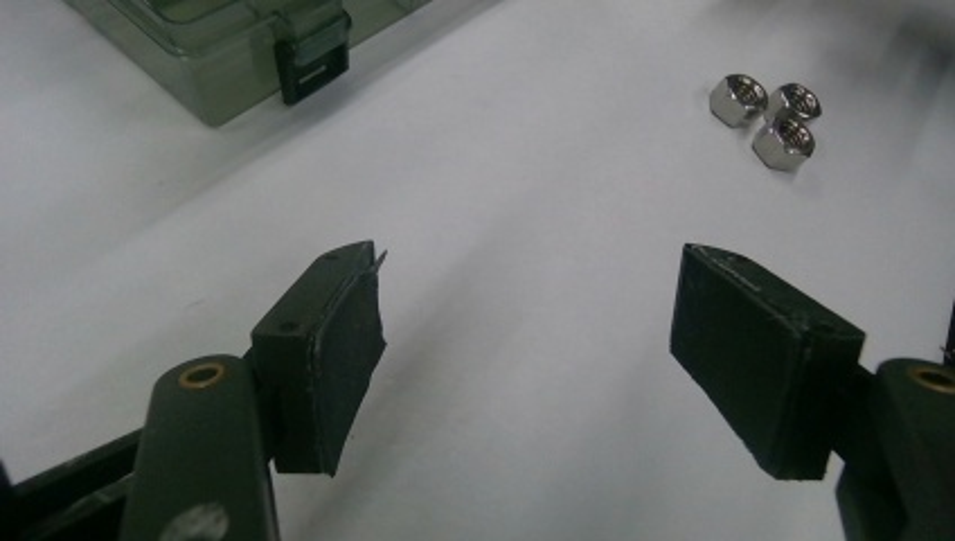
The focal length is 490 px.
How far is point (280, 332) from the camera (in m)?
0.069
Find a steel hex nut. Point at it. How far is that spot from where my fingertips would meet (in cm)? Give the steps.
Where the fingertips would meet: pixel (521, 279), depth ~ 11.2 cm
Steel hex nut: pixel (737, 95), depth ~ 21.1 cm
Ahead = object depth - fingertip depth = 21.1 - 11.2 = 9.9 cm
Right of the fingertips ~ 10.3 cm
Down from the fingertips ~ -7.8 cm
Distance = sqrt(ahead**2 + right**2 + down**2) = sqrt(9.9**2 + 10.3**2 + (-7.8)**2) = 16.3 cm
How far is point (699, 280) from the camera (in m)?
0.093
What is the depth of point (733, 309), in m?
0.083
